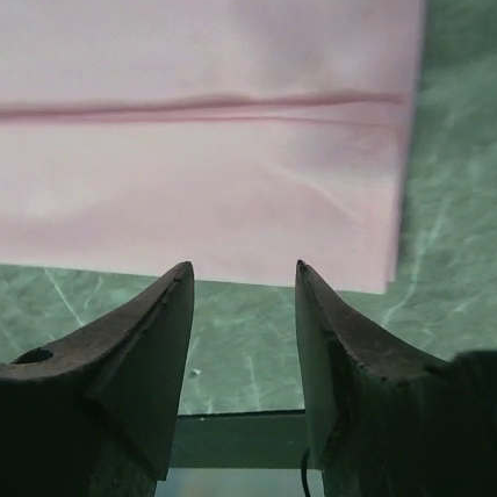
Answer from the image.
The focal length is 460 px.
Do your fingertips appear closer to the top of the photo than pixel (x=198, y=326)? yes
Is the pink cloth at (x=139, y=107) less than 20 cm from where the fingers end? yes
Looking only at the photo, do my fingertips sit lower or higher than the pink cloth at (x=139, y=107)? lower
